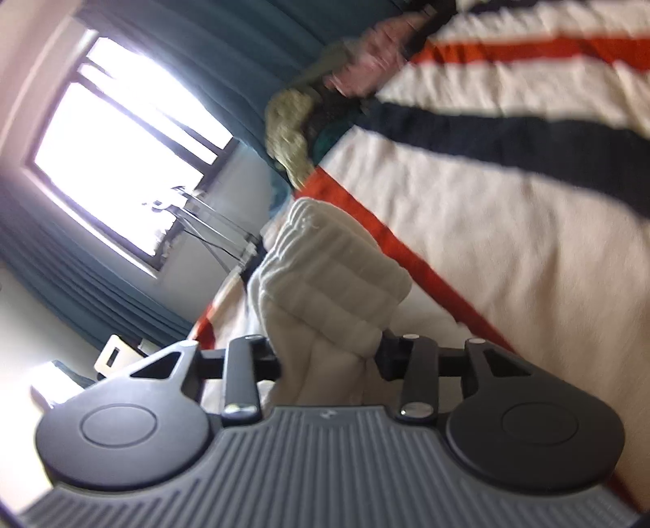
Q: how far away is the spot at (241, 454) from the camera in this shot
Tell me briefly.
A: The camera is 1.8 inches from the spot at (241, 454).
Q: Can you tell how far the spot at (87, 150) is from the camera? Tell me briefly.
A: I'd estimate 57.2 inches.
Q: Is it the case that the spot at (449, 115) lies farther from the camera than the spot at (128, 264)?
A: no
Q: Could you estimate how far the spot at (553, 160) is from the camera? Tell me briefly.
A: Approximately 7.5 inches.
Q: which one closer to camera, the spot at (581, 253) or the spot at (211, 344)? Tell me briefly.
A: The spot at (581, 253) is nearer the lens.
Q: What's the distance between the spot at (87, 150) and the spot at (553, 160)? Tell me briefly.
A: Just about 90.5 inches.
